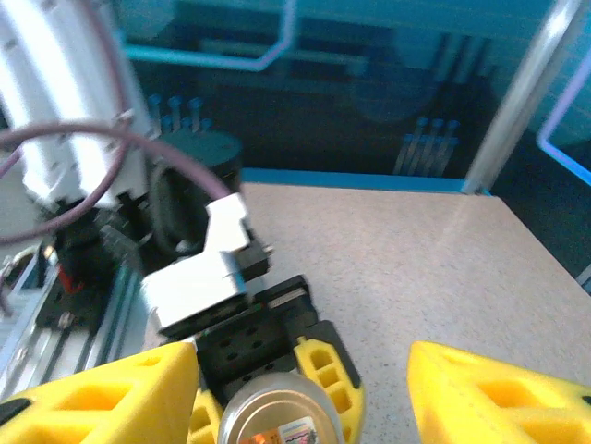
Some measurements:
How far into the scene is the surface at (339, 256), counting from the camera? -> 59.4 cm
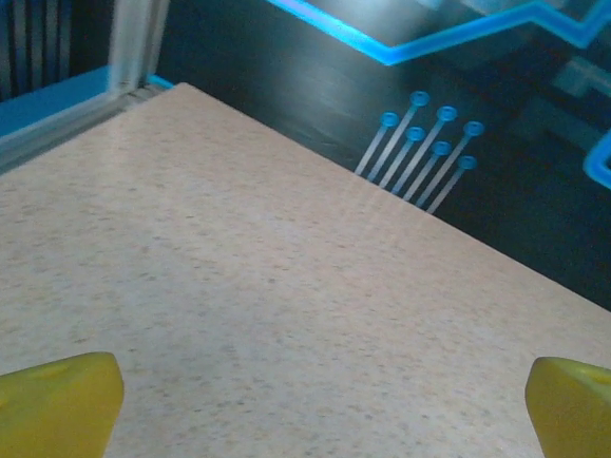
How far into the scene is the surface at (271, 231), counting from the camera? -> 39.6 cm
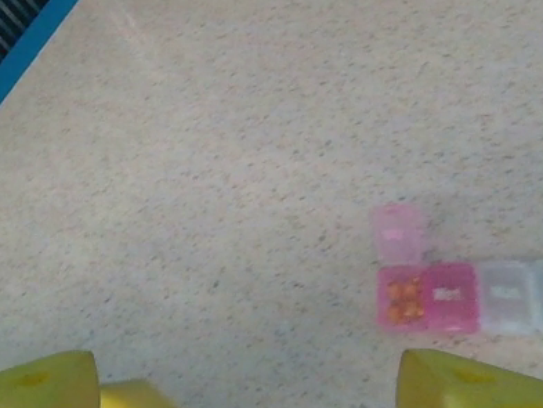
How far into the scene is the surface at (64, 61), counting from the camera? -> 63.5 cm
